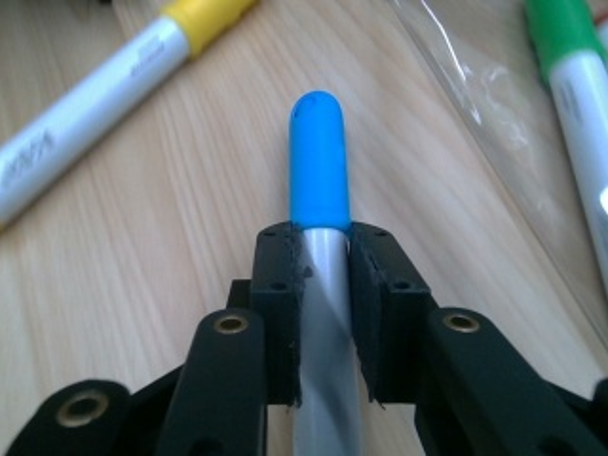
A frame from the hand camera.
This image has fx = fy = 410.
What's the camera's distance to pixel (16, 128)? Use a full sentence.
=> The z-distance from the camera to pixel (16, 128) is 0.131 m.
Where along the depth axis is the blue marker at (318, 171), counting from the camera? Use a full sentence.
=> Seen from the camera, the blue marker at (318, 171) lies at a depth of 0.096 m.
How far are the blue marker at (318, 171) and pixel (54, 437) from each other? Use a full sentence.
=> Pixel (54, 437) lies at a distance from the blue marker at (318, 171) of about 0.070 m.
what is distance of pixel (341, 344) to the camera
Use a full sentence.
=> The distance between the lens and pixel (341, 344) is 0.083 m.
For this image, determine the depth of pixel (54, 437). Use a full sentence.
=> Relative to the camera, pixel (54, 437) sits at a depth of 0.047 m.
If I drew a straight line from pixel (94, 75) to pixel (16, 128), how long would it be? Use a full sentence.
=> A string stretched from pixel (94, 75) to pixel (16, 128) would measure 0.034 m.
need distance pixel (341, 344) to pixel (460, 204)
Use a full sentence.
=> From pixel (341, 344) to pixel (460, 204) it is 0.066 m.
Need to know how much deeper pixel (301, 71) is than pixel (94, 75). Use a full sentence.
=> The camera's distance to pixel (301, 71) is greater than its distance to pixel (94, 75) by 0.022 m.
